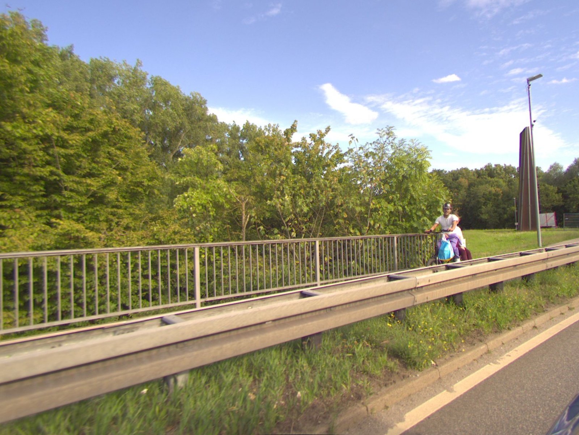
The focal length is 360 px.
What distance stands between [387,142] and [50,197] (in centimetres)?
866

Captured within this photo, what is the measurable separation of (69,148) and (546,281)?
10.9 metres

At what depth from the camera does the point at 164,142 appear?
228 feet

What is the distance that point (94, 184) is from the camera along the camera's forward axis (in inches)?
375

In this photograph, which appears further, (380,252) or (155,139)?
(155,139)

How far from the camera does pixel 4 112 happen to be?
838cm

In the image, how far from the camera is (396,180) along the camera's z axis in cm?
958

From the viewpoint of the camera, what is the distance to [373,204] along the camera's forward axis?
31.1 feet

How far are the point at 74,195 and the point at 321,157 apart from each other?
7.93 meters

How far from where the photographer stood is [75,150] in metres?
9.11

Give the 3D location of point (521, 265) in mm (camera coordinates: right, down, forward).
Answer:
(3653, 734, 5529)

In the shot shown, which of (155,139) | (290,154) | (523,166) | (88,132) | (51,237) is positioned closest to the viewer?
(51,237)

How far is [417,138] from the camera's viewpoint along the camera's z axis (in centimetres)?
936

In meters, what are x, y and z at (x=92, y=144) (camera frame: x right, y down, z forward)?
(-5.07, -1.81, 9.44)

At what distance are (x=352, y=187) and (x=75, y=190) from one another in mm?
7742

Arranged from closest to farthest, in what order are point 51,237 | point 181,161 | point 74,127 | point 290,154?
point 51,237 → point 74,127 → point 181,161 → point 290,154

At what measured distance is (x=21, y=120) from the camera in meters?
8.68

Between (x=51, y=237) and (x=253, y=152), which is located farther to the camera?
(x=253, y=152)

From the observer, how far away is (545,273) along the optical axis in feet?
22.0

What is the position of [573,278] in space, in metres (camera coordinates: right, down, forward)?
(5.17, 1.07, 6.35)

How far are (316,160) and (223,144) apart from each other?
6496cm

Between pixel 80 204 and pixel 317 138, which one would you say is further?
pixel 317 138

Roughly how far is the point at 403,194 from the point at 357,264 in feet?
10.8
